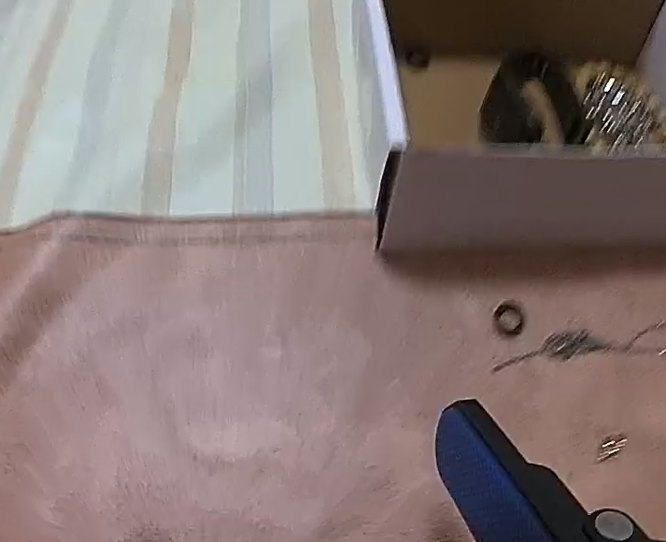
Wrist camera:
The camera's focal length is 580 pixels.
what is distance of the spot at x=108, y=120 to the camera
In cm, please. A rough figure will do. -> 26 centimeters
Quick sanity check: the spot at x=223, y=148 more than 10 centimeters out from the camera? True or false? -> true
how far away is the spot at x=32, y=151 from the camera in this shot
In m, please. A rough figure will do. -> 0.25 meters
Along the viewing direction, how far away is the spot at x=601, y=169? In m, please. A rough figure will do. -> 0.18 meters
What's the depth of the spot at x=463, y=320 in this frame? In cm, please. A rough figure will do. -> 22 centimeters
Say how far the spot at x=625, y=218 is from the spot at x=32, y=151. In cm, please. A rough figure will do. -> 28 centimeters
